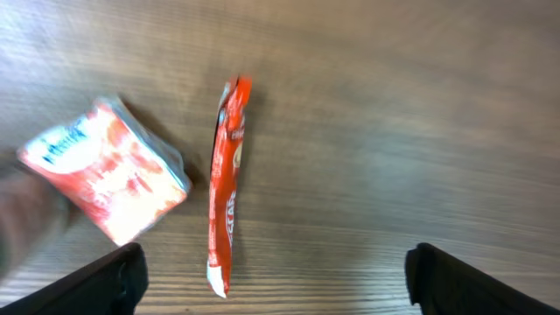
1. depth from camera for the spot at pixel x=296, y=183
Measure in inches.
About 8.4 inches
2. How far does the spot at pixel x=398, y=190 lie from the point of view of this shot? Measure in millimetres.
About 235 millimetres
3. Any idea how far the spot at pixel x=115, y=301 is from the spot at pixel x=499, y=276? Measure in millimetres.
About 340 millimetres
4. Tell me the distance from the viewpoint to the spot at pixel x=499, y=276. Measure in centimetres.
About 27.9 centimetres
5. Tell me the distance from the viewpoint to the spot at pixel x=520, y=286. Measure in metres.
About 0.288 metres
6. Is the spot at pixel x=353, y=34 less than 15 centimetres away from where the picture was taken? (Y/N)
N
